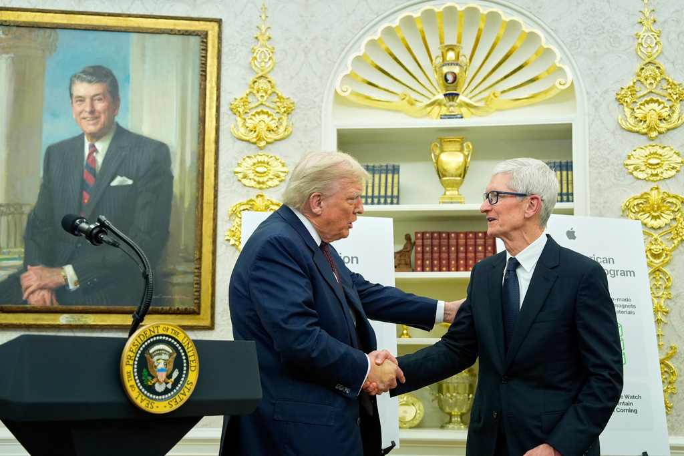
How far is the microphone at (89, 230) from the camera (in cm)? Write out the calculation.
Edge pixels: (62, 218), (118, 245)
Actual size across the view ≈ 14.7 cm
Size in the image = √((118 - 62)² + (245 - 218)²) = 62 px
Focal length ≈ 950 px
Depth = focal length · actual size / size in the image = 950 · 14.7 / 62 = 225.2 cm
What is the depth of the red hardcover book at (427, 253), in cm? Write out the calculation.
Edge pixels: (427, 231), (427, 271)
Actual size across the view ≈ 19.1 cm
Size in the image = 271 - 231 = 40 px
Depth = focal length · actual size / size in the image = 950 · 19.1 / 40 = 453.6 cm
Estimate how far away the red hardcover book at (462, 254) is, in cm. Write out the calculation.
Edge pixels: (461, 231), (461, 271)
Actual size across the view ≈ 19.1 cm
Size in the image = 271 - 231 = 40 px
Depth = focal length · actual size / size in the image = 950 · 19.1 / 40 = 453.6 cm
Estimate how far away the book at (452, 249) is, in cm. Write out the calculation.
Edge pixels: (453, 231), (452, 271)
Actual size across the view ≈ 20.1 cm
Size in the image = √((453 - 452)² + (271 - 231)²) = 40 px
Depth = focal length · actual size / size in the image = 950 · 20.1 / 40 = 477.4 cm
